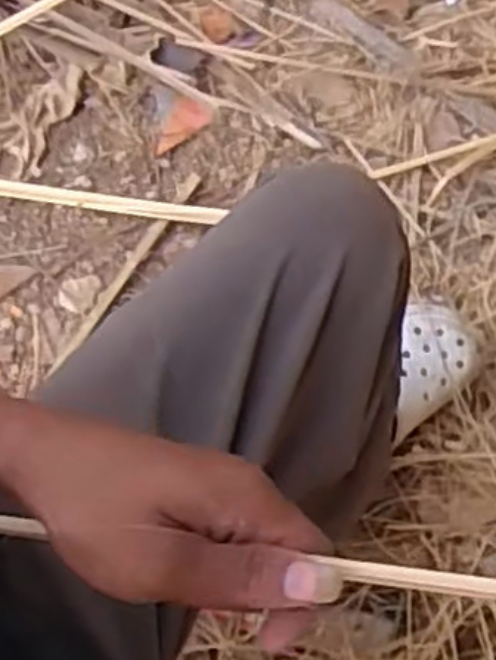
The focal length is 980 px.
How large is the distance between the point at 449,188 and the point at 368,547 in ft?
1.40

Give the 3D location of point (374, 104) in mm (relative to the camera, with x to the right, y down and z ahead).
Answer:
(149, -267, 1146)

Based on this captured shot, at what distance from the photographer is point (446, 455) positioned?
959 mm

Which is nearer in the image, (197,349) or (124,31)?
(197,349)

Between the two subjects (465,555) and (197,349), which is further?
(465,555)

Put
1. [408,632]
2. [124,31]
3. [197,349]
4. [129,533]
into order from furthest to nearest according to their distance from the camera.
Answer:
[124,31], [408,632], [197,349], [129,533]

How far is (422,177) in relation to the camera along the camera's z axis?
3.623 feet

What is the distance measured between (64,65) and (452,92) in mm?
478

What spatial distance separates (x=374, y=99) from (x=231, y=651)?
0.64 metres

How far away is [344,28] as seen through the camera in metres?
1.18

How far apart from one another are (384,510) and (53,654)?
449mm

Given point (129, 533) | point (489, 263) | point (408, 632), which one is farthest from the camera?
point (489, 263)

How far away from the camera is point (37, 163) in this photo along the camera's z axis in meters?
1.17

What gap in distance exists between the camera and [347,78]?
1.15 metres

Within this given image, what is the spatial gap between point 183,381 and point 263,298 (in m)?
0.06

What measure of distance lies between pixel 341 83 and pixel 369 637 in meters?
0.62

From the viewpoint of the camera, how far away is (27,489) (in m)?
0.37

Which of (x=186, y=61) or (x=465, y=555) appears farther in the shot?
(x=186, y=61)

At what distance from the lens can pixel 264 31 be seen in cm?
119.6

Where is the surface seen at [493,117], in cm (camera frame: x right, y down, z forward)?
(28.3, -24.5, 112.1)

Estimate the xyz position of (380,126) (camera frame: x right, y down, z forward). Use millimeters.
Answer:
(154, -238, 1136)

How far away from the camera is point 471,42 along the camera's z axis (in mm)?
1163

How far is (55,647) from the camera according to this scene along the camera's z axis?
538 millimetres
